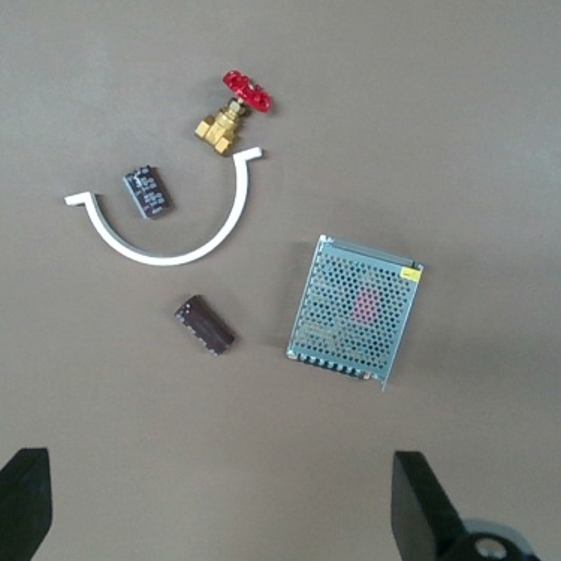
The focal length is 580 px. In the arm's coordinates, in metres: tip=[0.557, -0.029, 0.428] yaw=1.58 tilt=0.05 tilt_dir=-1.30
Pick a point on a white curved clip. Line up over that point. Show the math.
White curved clip: at (241, 159)
Spot straight below the gripper: (268, 281)
Error right in the picture: about -0.023 m
Error up in the picture: about 0.122 m
Picture right, in the arm's axes = (cos(yaw), sin(yaw)) = (cos(1.58), sin(1.58)) = (-0.009, 1.000)
Picture up, in the arm's axes = (-sin(yaw), cos(yaw)) = (-1.000, -0.009)
Move = error right * picture right + error up * picture up = -0.023 * (-0.009, 1.000) + 0.122 * (-1.000, -0.009) = (-0.122, -0.024) m
Target = tip + move = (0.557, -0.029) + (-0.122, -0.024) = (0.435, -0.053) m
Distance to move = sqrt((-0.122)^2 + (-0.024)^2) = 0.124 m
Lined up already (within 0.02 m)? 0.124 >= 0.02, so no
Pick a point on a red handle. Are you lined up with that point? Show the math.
Red handle: at (250, 93)
Spot straight below the gripper: (268, 281)
Error right in the picture: about -0.011 m
Error up in the picture: about 0.180 m
Picture right, in the arm's axes = (cos(yaw), sin(yaw)) = (cos(1.58), sin(1.58)) = (-0.009, 1.000)
Picture up, in the arm's axes = (-sin(yaw), cos(yaw)) = (-1.000, -0.009)
Move = error right * picture right + error up * picture up = -0.011 * (-0.009, 1.000) + 0.180 * (-1.000, -0.009) = (-0.180, -0.013) m
Target = tip + move = (0.557, -0.029) + (-0.180, -0.013) = (0.377, -0.042) m
Distance to move = sqrt((-0.180)^2 + (-0.013)^2) = 0.180 m
Lined up (within 0.02 m)? 0.180 >= 0.02, so no
